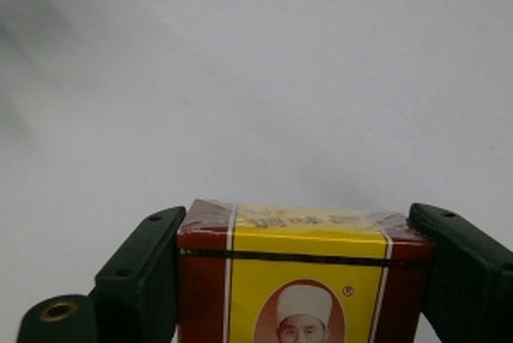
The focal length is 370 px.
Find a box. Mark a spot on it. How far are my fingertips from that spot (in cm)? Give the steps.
Where the fingertips would meet: at (296, 226), depth ≈ 11.2 cm
Box: at (304, 277), depth ≈ 8.0 cm
Ahead = object depth - fingertip depth = 8.0 - 11.2 = -3.2 cm
Right of the fingertips ≈ -0.1 cm
Down from the fingertips ≈ 0.9 cm
Total distance = √(ahead² + right² + down²) = √((-3.2)² + (-0.1)² + 0.9²) = 3.3 cm
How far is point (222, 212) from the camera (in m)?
0.091
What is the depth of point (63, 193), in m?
0.194
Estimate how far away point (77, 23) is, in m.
0.238
